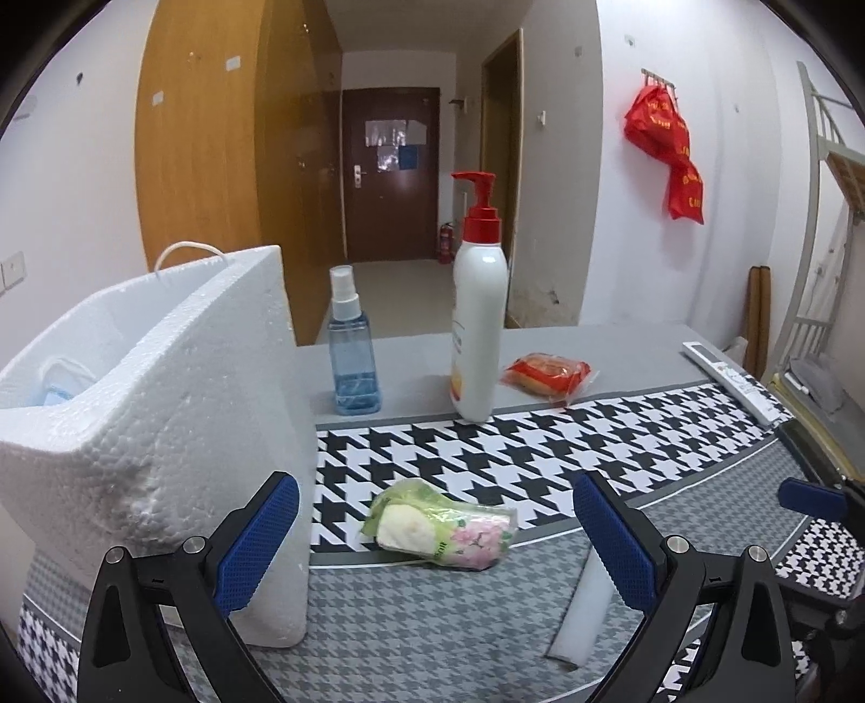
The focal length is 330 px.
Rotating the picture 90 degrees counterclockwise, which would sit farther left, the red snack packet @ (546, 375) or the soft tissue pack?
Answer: the red snack packet
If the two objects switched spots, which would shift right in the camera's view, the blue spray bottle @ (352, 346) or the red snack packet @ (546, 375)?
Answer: the blue spray bottle
